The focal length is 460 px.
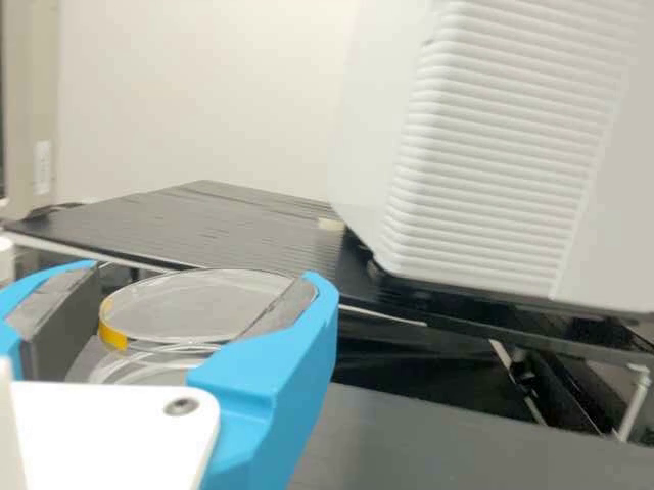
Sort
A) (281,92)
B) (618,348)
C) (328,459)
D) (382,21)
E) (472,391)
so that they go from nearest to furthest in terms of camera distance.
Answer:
(328,459), (618,348), (382,21), (472,391), (281,92)

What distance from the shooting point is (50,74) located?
0.500m

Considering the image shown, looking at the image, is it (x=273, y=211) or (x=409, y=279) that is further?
(x=273, y=211)

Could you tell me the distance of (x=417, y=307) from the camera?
0.402 meters

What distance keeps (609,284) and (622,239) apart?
3.4cm

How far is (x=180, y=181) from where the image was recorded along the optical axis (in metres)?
0.999

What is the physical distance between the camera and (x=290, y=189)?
38.21 inches

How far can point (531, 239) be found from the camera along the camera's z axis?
0.326 m

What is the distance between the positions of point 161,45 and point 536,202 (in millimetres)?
864

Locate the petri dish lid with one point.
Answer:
(193, 306)

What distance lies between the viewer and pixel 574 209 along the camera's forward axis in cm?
32.1

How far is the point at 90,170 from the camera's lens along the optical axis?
1019 millimetres

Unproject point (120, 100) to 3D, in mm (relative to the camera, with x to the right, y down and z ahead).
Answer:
(-432, -302, 971)

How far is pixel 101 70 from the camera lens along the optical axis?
0.960 meters

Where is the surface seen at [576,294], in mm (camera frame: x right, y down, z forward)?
(184, 37, 340)

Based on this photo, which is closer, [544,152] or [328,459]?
[328,459]

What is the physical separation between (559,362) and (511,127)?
357 mm

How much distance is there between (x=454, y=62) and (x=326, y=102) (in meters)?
0.656
